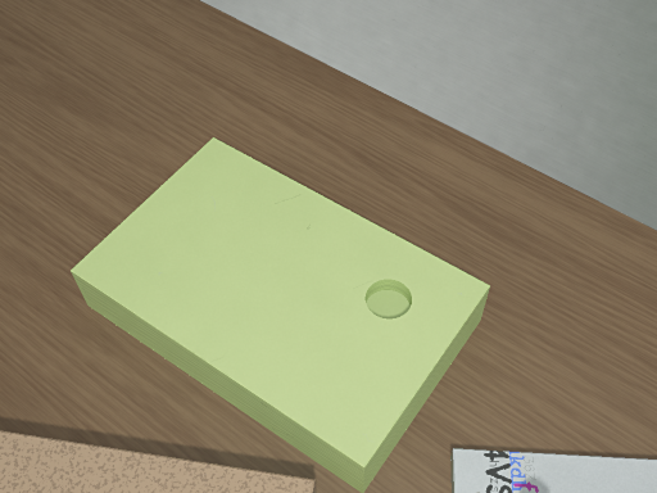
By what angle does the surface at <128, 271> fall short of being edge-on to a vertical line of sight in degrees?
90
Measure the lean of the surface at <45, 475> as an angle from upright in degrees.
90
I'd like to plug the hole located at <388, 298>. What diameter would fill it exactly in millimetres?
19
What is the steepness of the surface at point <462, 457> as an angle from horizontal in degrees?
0
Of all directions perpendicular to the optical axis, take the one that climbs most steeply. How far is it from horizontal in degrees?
36
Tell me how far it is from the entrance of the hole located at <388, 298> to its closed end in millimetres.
8
